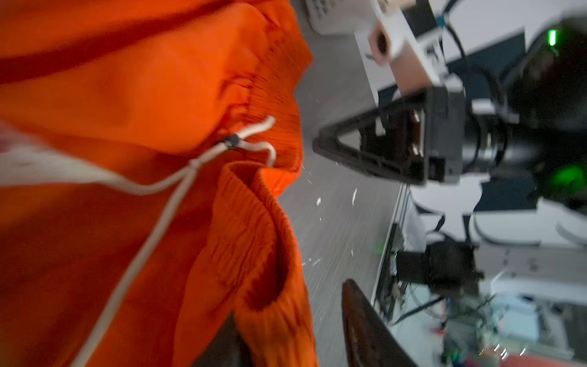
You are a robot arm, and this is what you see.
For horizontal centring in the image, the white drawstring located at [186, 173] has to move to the right.
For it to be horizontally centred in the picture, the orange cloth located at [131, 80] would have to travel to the right.
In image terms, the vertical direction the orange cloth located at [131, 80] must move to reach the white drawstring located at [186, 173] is down.
